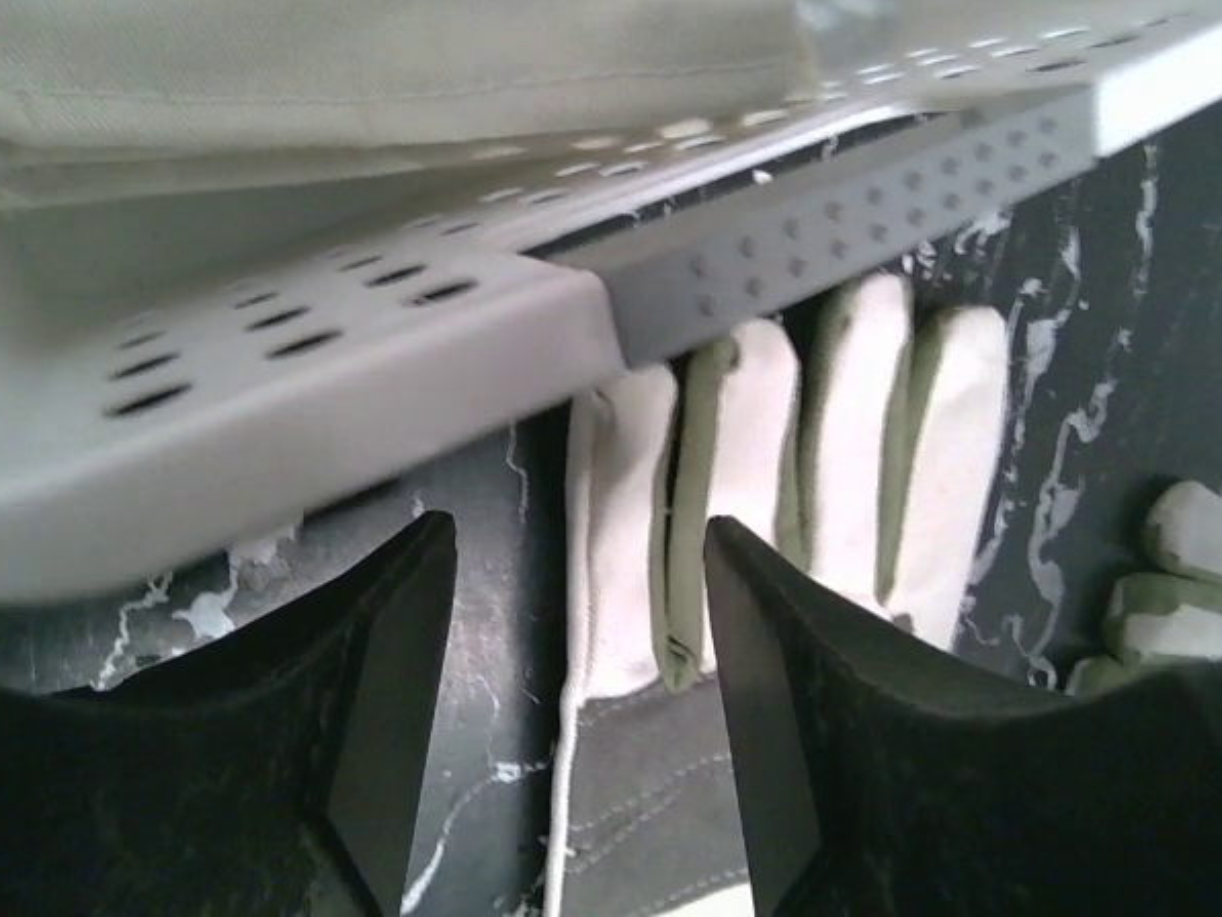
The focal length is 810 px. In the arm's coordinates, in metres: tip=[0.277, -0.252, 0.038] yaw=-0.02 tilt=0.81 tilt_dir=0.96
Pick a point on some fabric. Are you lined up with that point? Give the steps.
Fabric: pixel (140, 64)
Spot straight below the gripper: (514, 494)
Offset right in the image: about -0.065 m
Offset up in the image: about 0.073 m
Image right, in the arm's axes = (cos(yaw), sin(yaw)) = (cos(-0.02), sin(-0.02)) = (1.000, -0.020)
Image up, in the arm's axes = (-sin(yaw), cos(yaw)) = (0.020, 1.000)
Move = offset right * image right + offset up * image up = -0.065 * (1.000, -0.020) + 0.073 * (0.020, 1.000) = (-0.064, 0.074) m
Goal = tip + move = (0.277, -0.252) + (-0.064, 0.074) = (0.213, -0.178) m
Length of the move = sqrt((-0.064)^2 + 0.074^2) = 0.098 m
Lined up (within 0.02 m)? 0.098 >= 0.02, so no
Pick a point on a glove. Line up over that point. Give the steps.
Glove: pixel (1175, 614)
Spot straight below the gripper: (514, 494)
Offset right in the image: about 0.263 m
Offset up in the image: about -0.082 m
Image right, in the arm's axes = (cos(yaw), sin(yaw)) = (cos(-0.02), sin(-0.02)) = (1.000, -0.020)
Image up, in the arm's axes = (-sin(yaw), cos(yaw)) = (0.020, 1.000)
Move = offset right * image right + offset up * image up = 0.263 * (1.000, -0.020) + (-0.082) * (0.020, 1.000) = (0.261, -0.087) m
Goal = tip + move = (0.277, -0.252) + (0.261, -0.087) = (0.538, -0.339) m
Length of the move = sqrt(0.261^2 + (-0.087)^2) = 0.275 m
Lined up before moving (within 0.02 m)? 0.275 >= 0.02, so no
